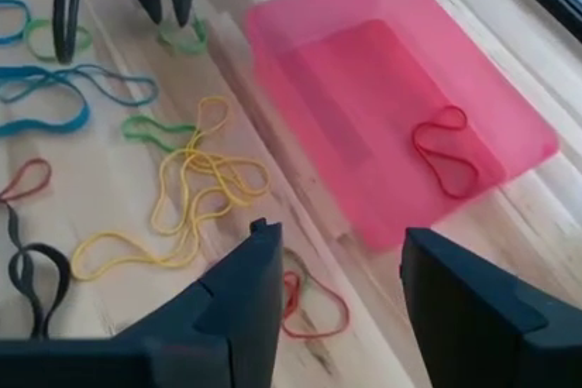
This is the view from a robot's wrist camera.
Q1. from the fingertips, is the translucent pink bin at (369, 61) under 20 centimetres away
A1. no

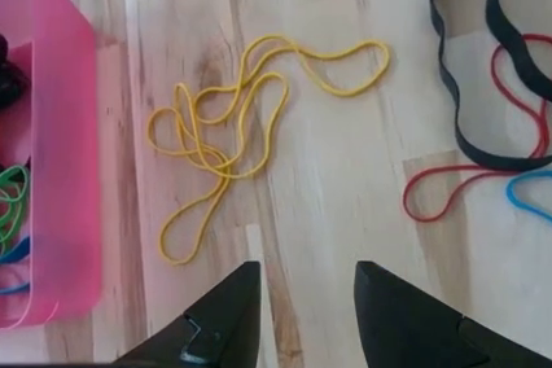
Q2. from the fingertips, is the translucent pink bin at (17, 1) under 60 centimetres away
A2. yes

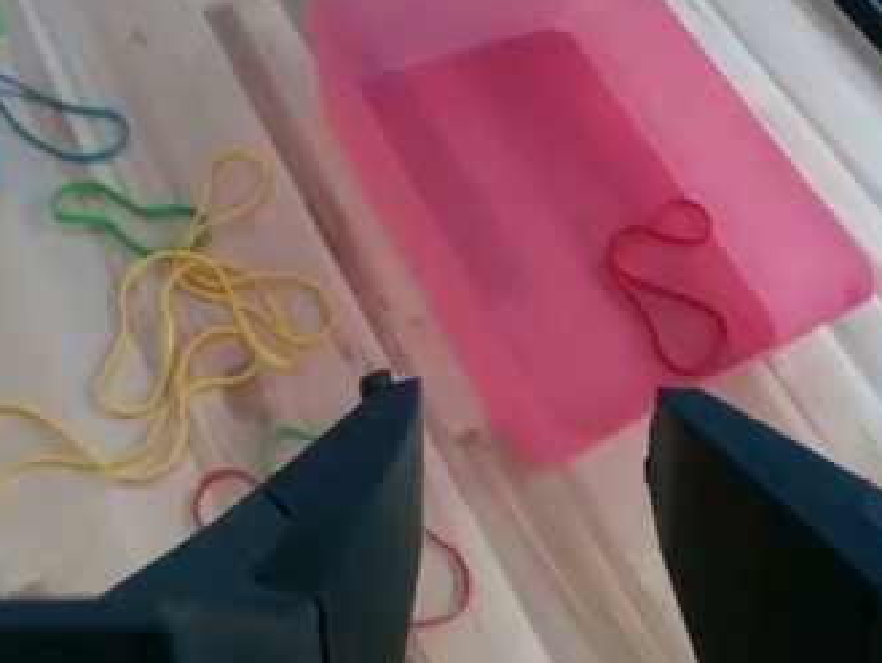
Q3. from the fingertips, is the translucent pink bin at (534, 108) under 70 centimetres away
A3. yes

